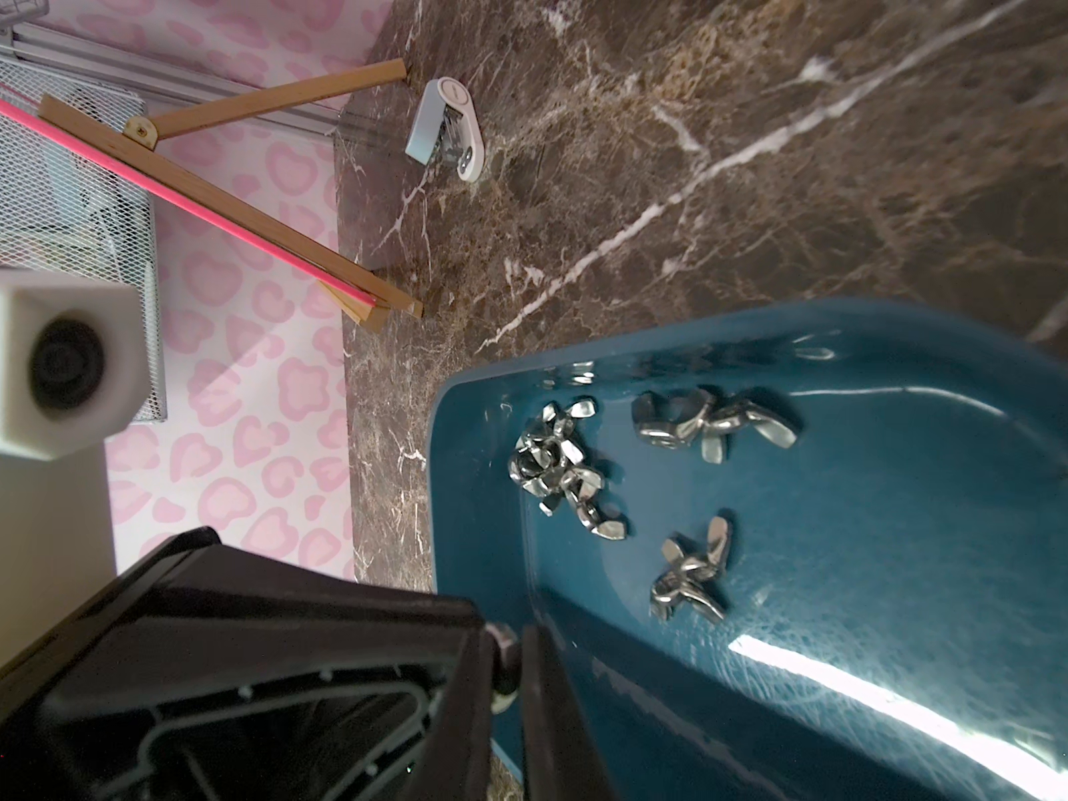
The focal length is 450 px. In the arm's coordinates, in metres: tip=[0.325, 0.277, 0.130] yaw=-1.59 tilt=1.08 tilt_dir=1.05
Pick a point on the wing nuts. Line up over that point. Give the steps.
Wing nuts: pixel (690, 579)
Where the gripper would land: (787, 556)
Error right in the image: about -0.034 m
Error up in the image: about -0.019 m
Image right, in the arm's axes = (cos(yaw), sin(yaw)) = (cos(-1.59), sin(-1.59)) = (-0.019, -1.000)
Image up, in the arm's axes = (-sin(yaw), cos(yaw)) = (1.000, -0.019)
Move = error right * image right + error up * image up = -0.034 * (-0.019, -1.000) + (-0.019) * (1.000, -0.019) = (-0.018, 0.034) m
Target = tip + move = (0.325, 0.277) + (-0.018, 0.034) = (0.307, 0.311) m
Distance to move = sqrt((-0.018)^2 + 0.034^2) = 0.038 m
Already lined up (within 0.02 m)? 0.038 >= 0.02, so no
